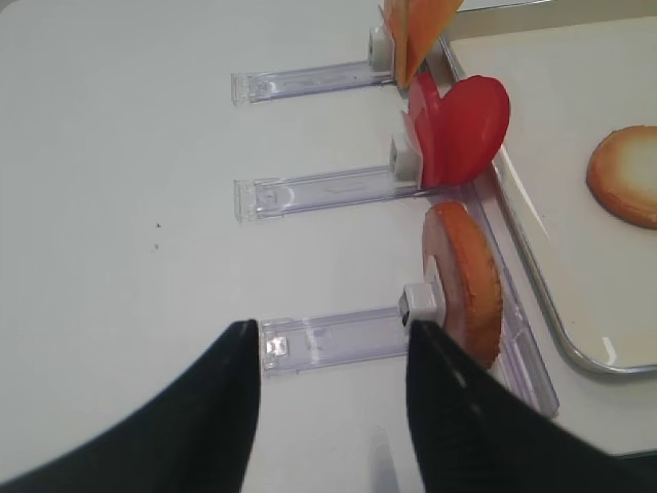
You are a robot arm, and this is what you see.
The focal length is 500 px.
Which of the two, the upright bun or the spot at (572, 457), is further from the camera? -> the upright bun
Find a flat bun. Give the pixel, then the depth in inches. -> (627, 186), 14.0 inches
